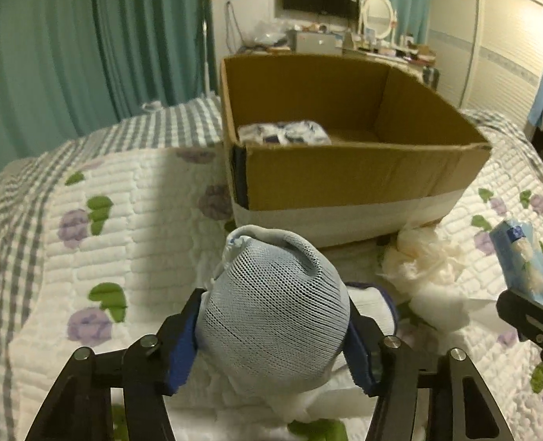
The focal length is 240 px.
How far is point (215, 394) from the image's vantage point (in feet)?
0.394

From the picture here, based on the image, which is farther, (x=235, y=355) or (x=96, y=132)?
(x=96, y=132)

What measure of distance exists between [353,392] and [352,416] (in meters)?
0.019

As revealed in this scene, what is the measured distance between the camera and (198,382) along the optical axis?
4.92 inches

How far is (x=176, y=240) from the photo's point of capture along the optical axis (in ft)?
0.644

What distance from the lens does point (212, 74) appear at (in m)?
1.687

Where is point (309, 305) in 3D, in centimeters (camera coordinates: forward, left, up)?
(8.1, -1.4, -3.0)

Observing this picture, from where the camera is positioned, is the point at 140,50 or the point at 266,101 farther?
the point at 140,50

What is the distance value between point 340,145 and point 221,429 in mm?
173

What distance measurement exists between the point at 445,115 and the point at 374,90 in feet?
0.370

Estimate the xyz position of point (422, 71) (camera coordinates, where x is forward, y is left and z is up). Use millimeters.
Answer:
(1628, -1414, 1425)

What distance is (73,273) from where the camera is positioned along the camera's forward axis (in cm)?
16.6

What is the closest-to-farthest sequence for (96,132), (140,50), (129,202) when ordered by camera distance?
(129,202) → (96,132) → (140,50)

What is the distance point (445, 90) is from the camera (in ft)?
5.726

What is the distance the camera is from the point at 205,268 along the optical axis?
0.604 ft

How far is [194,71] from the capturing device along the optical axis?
1.634 m

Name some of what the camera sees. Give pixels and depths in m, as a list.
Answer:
- open cardboard box (350, 173): 0.121 m

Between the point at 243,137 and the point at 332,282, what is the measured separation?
16.3 centimetres
